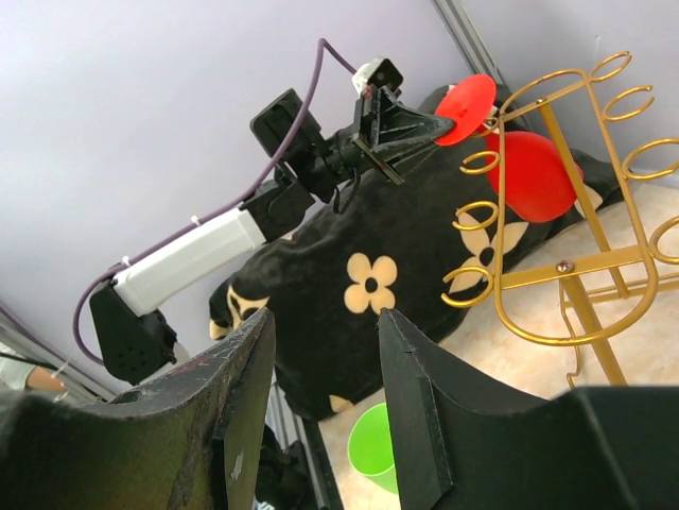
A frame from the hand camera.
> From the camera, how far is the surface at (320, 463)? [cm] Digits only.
70
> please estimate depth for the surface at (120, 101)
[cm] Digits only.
70
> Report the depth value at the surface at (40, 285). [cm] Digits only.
77
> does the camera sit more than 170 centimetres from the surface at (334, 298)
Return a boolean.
false
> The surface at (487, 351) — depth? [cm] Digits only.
65
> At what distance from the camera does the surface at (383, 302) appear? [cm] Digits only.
68
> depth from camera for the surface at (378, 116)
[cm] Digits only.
45
